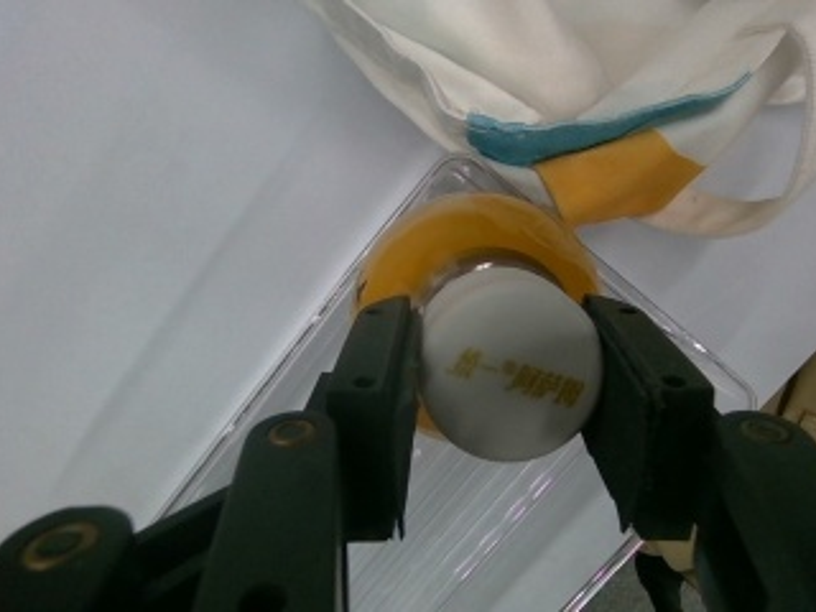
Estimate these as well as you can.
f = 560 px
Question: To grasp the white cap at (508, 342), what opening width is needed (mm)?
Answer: 29 mm.

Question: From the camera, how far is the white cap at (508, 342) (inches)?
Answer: 3.4 in.

